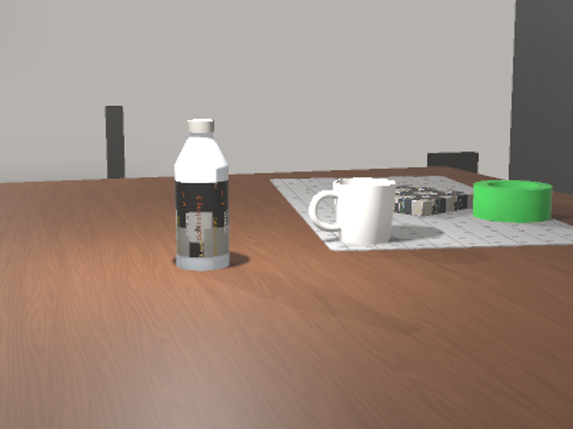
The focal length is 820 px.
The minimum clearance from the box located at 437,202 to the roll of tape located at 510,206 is 28 mm.
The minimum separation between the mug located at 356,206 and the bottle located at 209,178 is 135 mm.
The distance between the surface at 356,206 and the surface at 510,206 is 288 mm.
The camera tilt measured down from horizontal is 10 deg.
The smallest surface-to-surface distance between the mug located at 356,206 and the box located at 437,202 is 163 mm.
